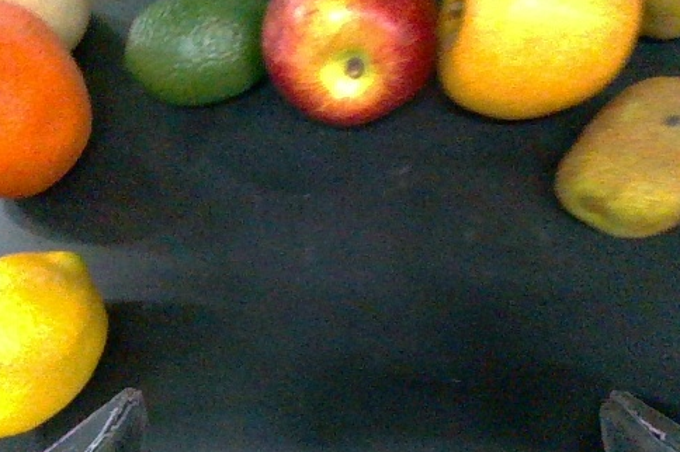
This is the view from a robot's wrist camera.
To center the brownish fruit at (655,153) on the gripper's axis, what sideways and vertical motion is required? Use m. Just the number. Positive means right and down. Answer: (0.115, -0.009)
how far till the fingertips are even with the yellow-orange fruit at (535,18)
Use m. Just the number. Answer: 0.161
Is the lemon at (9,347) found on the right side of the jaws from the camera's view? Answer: no
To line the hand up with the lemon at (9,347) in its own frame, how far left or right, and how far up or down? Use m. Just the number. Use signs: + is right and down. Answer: (-0.127, 0.056)
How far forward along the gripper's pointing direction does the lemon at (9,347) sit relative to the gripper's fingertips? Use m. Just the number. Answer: 0.094
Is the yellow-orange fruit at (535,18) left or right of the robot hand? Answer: right
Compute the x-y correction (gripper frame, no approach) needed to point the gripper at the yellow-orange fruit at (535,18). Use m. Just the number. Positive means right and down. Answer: (0.073, -0.052)
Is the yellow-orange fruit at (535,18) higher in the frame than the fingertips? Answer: yes
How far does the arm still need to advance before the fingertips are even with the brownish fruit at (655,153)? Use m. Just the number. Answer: 0.128
